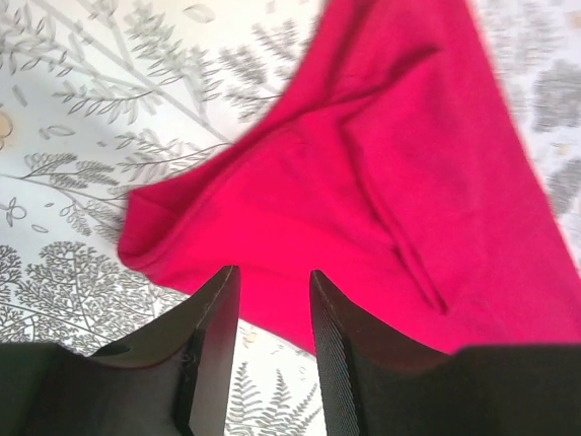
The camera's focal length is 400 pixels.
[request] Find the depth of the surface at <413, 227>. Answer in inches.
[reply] Roughly 10.5 in.
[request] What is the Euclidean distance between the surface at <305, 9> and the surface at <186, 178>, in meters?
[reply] Roughly 0.099 m.
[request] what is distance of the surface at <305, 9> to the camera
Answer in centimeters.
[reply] Roughly 19.0 cm.
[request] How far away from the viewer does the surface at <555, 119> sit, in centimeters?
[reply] Roughly 31.3 cm.
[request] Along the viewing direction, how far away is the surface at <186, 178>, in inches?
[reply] Roughly 7.5 in.
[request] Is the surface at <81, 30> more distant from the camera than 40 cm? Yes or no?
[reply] No.
